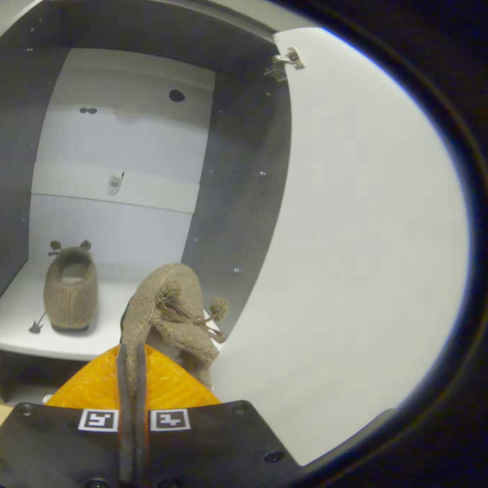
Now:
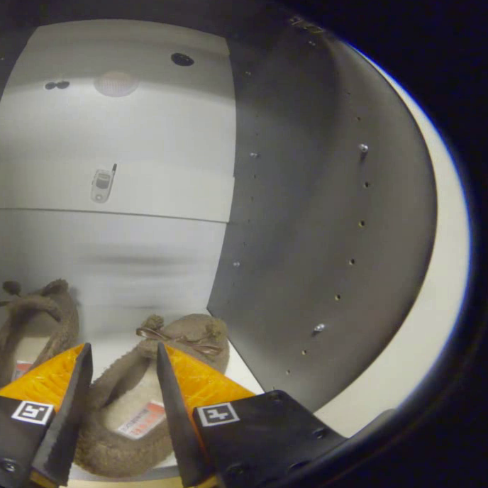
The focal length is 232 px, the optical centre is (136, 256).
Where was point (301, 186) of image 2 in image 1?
[232, 193]
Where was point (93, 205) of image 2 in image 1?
[107, 197]
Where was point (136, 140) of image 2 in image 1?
[138, 157]
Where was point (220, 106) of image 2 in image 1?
[197, 134]
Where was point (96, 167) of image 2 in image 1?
[110, 173]
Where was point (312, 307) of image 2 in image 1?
[232, 257]
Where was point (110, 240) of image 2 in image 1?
[116, 220]
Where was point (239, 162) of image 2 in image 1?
[203, 174]
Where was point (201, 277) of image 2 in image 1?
[174, 248]
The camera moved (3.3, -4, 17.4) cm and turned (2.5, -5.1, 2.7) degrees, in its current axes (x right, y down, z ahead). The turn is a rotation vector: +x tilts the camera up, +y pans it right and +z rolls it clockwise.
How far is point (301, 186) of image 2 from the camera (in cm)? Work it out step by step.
Match in image 1: (232, 193)
Lens distortion: too large to triangulate
Depth ≈ 16.2 cm
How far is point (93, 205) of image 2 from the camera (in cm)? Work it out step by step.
Match in image 1: (107, 197)
Lens distortion: too large to triangulate
Depth ≈ 29.3 cm
